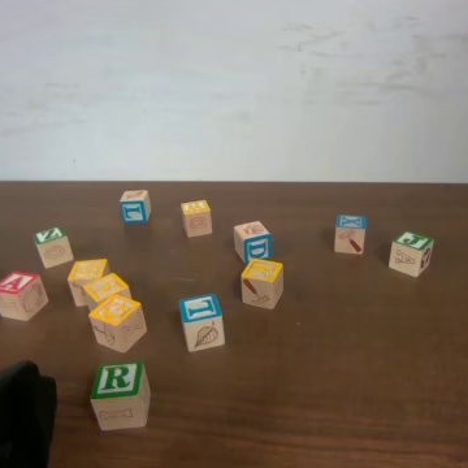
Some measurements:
- Estimate how far from the lens the cube at column 411, row 254 is. I need it in centimetres.
- 41.3 centimetres
- The block at column 118, row 398 to the cube at column 411, row 254, how far, in centimetres?
- 29.5 centimetres
- Camera distance of the block at column 118, row 398, in centimetres?
- 26.6 centimetres
